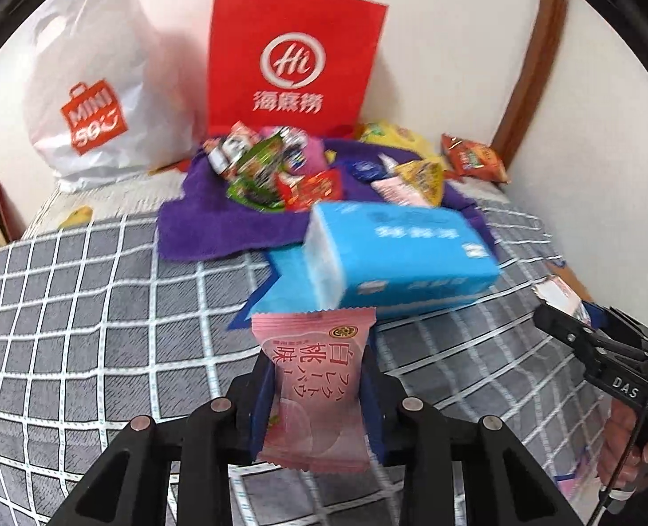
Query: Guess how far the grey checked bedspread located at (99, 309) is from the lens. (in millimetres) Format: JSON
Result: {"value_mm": 164}
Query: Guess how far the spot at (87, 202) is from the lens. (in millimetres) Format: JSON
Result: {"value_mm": 256}
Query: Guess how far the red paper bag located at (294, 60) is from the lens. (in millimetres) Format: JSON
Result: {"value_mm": 292}
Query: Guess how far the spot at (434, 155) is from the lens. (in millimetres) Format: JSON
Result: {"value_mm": 471}
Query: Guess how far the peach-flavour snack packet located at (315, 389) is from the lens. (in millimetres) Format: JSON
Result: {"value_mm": 99}
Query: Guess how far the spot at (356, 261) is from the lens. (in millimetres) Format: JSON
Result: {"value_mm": 173}
